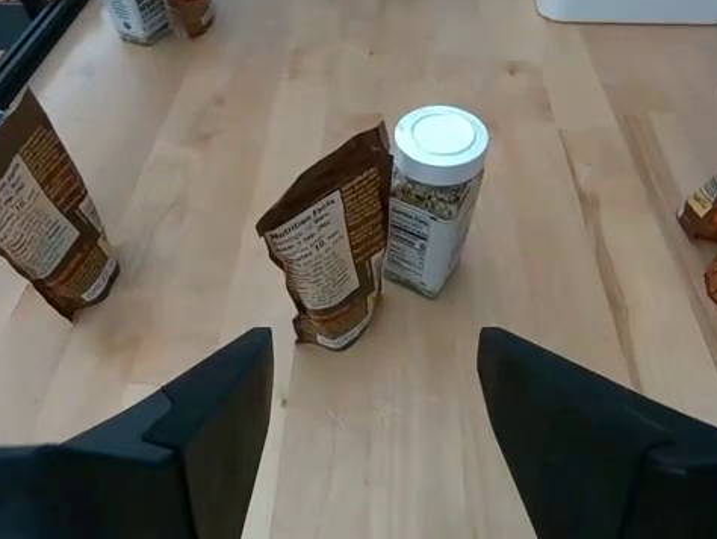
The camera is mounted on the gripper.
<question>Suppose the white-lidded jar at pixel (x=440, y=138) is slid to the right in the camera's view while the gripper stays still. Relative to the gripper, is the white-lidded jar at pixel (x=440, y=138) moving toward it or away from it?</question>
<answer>Away from it.</answer>
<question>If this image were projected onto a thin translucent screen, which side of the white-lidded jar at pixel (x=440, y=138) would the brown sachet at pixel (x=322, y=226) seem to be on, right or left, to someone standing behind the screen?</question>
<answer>Right.</answer>
